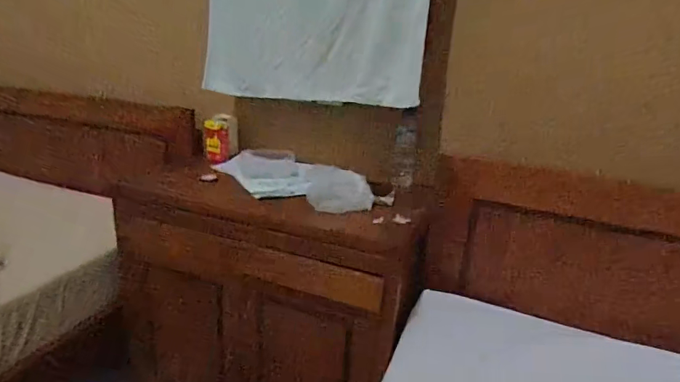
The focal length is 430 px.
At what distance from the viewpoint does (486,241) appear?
3.274 feet

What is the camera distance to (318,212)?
1.011 metres

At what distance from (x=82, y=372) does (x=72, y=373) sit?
2.8 centimetres

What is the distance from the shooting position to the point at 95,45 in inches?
55.91

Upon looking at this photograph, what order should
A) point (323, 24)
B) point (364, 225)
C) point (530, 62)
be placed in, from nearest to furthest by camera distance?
1. point (530, 62)
2. point (364, 225)
3. point (323, 24)

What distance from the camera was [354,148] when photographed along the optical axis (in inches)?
50.41

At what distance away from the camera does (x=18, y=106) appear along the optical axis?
131.3cm

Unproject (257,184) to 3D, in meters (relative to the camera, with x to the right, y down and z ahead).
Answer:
(-0.227, -0.018, 1.167)

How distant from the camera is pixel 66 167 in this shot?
1.478 m

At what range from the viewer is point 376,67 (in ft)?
3.502

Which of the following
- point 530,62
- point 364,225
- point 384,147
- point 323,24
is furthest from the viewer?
point 384,147

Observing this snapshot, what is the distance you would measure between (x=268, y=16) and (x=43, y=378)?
1.125 m

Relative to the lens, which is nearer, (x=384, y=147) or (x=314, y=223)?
(x=314, y=223)

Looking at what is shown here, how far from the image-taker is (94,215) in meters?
1.475

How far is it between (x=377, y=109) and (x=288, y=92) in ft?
0.843

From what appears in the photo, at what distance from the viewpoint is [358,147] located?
1.272m

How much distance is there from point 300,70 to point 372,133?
27.1cm

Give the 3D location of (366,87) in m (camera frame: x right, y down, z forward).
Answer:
(0.068, -0.263, 1.088)

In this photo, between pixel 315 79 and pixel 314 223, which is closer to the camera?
pixel 314 223

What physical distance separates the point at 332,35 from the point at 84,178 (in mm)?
1056

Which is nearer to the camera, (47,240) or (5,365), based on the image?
(5,365)

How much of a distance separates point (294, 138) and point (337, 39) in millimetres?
345

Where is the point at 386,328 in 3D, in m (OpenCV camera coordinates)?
(0.102, 0.301, 0.936)
